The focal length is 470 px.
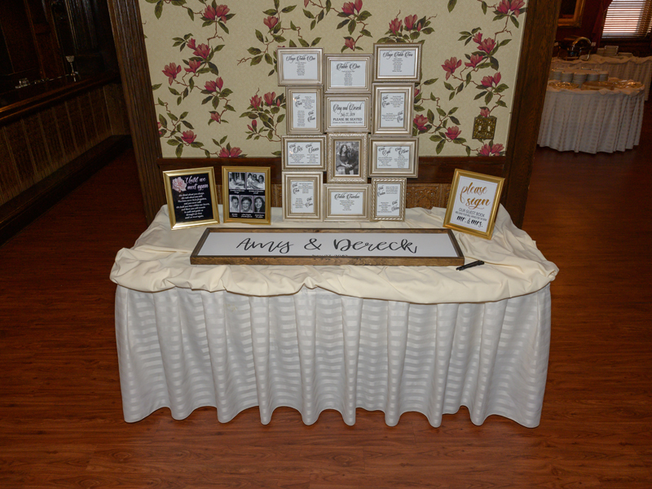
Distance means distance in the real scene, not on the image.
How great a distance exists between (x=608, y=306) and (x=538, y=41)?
1498 mm

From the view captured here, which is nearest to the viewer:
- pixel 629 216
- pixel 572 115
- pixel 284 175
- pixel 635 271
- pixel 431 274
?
pixel 431 274

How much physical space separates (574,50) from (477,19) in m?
4.89

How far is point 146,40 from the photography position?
66.2 inches

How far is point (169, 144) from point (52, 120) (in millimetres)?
2826

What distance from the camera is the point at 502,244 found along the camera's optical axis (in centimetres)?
164

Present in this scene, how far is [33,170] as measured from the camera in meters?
3.74

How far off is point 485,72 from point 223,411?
155cm

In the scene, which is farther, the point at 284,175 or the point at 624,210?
the point at 624,210

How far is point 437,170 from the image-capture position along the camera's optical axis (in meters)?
1.90

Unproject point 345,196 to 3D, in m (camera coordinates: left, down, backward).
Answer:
(-0.07, -0.18, -1.78)

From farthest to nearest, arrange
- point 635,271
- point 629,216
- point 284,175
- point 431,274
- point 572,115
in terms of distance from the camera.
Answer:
point 572,115 > point 629,216 > point 635,271 > point 284,175 > point 431,274

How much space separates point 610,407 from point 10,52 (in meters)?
6.33

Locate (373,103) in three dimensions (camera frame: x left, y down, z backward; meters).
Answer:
(-0.17, -0.50, -1.66)

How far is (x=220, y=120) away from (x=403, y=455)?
139 cm

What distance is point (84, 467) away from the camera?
5.20 ft

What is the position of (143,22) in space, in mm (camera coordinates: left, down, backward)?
(640, -777, -1655)

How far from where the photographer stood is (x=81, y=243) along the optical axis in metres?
3.19

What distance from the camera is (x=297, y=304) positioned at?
1508 millimetres

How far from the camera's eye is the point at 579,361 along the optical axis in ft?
6.82

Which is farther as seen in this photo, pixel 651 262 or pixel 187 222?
pixel 651 262

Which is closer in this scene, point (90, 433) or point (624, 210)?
point (90, 433)

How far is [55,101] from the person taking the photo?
3973 mm
